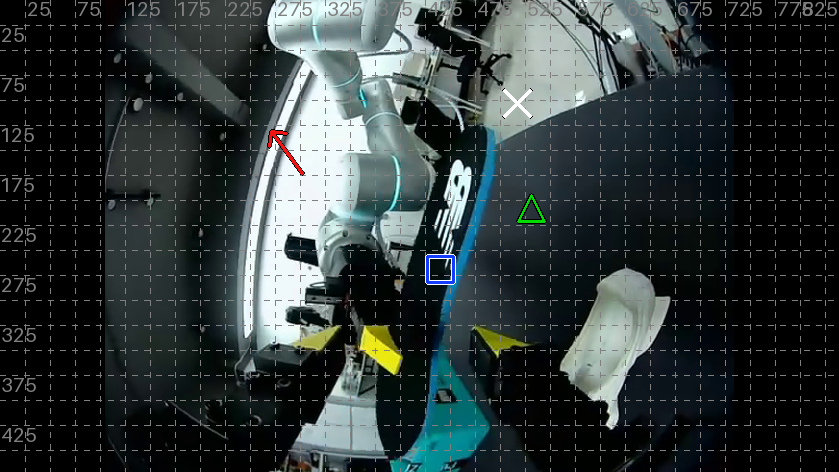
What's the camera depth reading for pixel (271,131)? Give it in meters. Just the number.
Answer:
2.352
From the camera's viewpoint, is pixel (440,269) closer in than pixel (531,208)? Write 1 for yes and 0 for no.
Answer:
1
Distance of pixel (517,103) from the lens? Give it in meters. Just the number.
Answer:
1.877
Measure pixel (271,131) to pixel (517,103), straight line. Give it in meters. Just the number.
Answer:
2.924
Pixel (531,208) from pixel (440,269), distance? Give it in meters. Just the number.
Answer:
0.428
